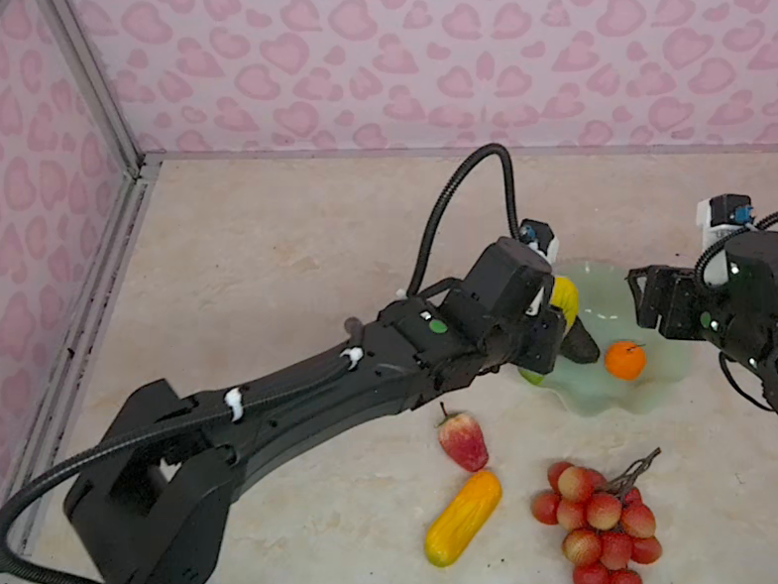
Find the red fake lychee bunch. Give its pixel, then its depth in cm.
(610, 530), 79.5 cm
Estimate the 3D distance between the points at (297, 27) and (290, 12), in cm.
2.4
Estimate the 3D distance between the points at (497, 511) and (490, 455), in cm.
6.6
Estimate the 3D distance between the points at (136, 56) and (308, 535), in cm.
73.5
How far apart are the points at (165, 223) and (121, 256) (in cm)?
8.0
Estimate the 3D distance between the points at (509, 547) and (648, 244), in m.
0.494
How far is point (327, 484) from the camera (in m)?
0.883
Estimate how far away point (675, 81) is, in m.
1.173
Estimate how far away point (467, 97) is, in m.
1.185
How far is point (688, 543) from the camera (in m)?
0.839
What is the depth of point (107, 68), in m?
1.139
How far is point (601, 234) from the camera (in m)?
1.133
